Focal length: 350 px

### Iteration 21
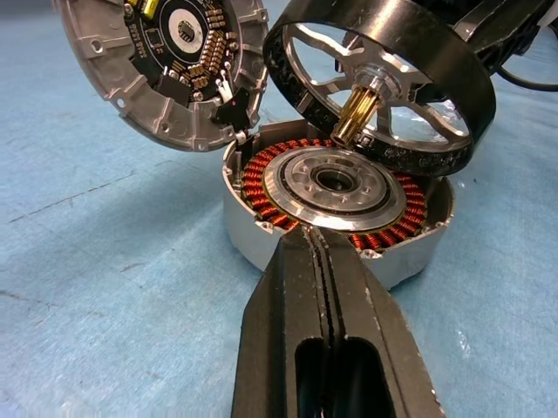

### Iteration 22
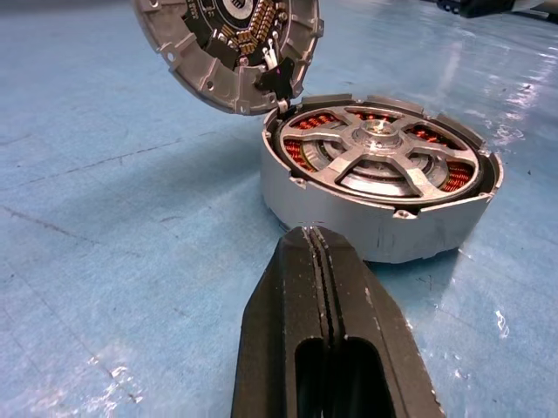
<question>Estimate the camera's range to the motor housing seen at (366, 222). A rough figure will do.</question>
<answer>11 centimeters</answer>
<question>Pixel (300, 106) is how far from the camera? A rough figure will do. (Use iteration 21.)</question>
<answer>15 centimeters</answer>
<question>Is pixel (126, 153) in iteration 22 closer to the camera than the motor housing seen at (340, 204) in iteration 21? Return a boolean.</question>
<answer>false</answer>
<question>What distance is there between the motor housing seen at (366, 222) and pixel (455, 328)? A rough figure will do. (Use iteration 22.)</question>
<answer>5 centimeters</answer>
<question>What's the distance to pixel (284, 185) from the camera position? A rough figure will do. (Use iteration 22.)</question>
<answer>12 centimeters</answer>
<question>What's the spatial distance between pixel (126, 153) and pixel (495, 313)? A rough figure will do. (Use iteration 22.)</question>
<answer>18 centimeters</answer>
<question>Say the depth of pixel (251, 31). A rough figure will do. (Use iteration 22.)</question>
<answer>14 centimeters</answer>
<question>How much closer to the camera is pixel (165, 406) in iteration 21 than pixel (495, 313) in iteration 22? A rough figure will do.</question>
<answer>2 centimeters</answer>
